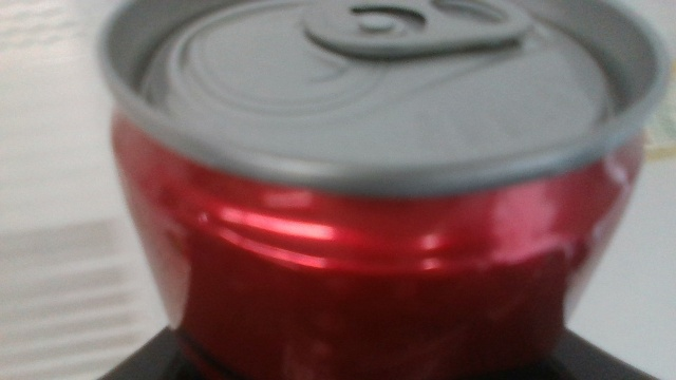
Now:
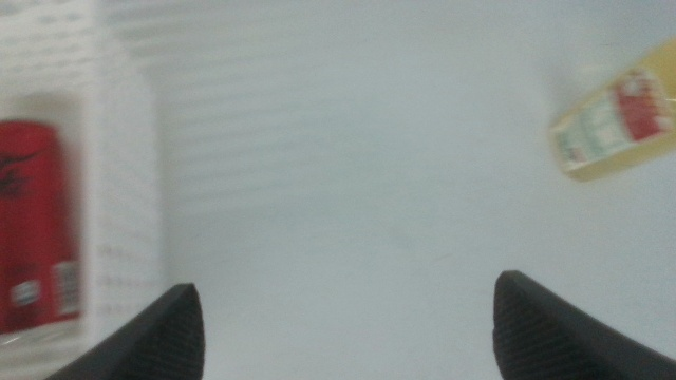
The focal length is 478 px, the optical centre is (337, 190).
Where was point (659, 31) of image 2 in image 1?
out of view
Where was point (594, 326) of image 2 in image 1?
on the gripper
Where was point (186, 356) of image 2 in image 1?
on the gripper
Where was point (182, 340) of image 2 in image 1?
on the gripper
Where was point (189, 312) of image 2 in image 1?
on the gripper
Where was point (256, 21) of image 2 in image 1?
out of view
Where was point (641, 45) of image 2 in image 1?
out of view
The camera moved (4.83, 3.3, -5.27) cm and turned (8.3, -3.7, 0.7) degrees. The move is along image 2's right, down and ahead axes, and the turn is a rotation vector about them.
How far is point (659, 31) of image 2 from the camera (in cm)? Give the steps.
Match in image 1: out of view, so can't triangulate
Estimated depth ≈ 44.3 cm
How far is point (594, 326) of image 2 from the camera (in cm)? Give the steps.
Match in image 1: it moves with the camera, so can't triangulate
Estimated depth ≈ 8.9 cm
